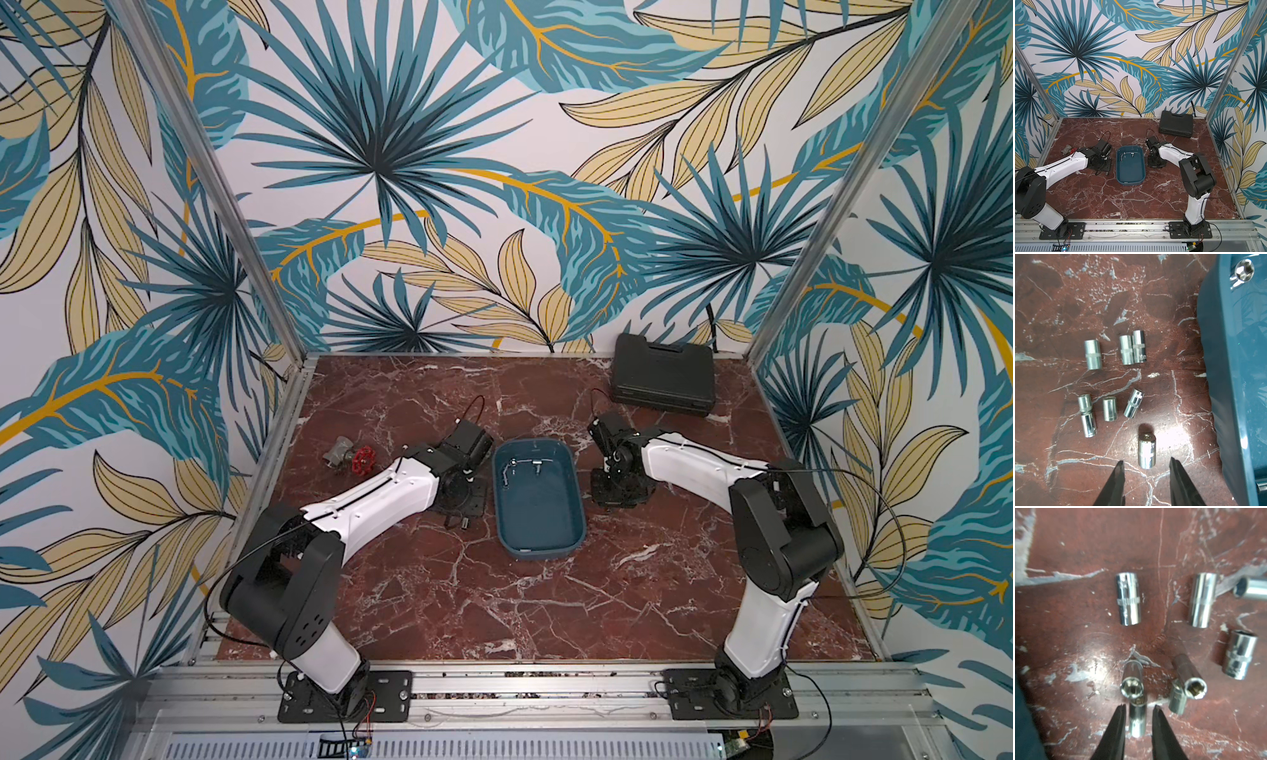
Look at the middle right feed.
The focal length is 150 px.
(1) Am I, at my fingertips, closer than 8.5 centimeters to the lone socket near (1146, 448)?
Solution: yes
